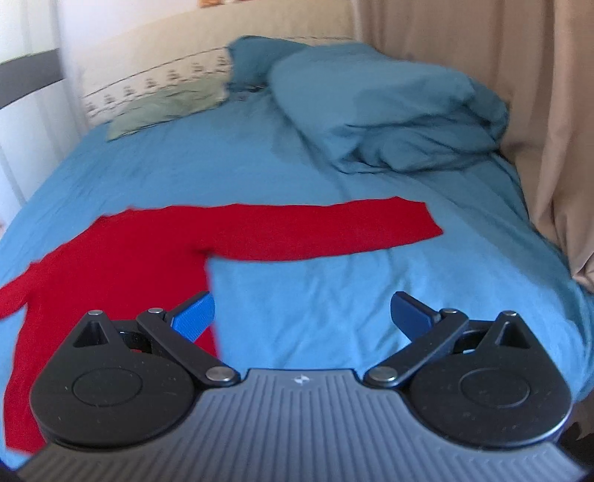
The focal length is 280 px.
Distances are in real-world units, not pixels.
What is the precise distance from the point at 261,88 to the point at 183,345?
1.521 metres

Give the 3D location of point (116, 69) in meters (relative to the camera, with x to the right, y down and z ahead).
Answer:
(-1.142, -1.051, 1.161)

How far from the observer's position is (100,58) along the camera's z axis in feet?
3.562

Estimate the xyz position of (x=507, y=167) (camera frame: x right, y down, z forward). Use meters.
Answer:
(0.504, -0.183, 0.535)

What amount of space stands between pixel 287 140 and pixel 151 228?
1.592 feet

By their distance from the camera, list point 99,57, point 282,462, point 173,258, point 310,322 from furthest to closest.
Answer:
point 99,57, point 173,258, point 310,322, point 282,462

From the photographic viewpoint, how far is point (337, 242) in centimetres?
45.4

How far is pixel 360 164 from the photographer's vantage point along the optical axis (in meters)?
0.616

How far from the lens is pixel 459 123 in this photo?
546mm

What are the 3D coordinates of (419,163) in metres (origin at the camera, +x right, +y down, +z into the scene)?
(0.266, -0.179, 0.583)

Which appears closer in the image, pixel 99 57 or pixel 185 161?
pixel 185 161

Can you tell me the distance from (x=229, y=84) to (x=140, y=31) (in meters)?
0.727

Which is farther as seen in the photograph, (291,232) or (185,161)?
(185,161)

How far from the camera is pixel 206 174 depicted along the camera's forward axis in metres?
0.739

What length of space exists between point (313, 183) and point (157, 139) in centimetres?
86.8

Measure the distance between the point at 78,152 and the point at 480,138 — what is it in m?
1.861

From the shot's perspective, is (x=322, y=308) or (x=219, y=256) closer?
(x=322, y=308)

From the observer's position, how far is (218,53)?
4.214ft

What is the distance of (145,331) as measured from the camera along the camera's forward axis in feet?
0.251

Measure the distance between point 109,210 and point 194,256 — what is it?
0.449 m

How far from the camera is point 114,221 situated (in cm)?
58.9

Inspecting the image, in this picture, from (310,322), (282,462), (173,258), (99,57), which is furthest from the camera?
(99,57)

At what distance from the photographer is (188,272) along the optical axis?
0.440 meters
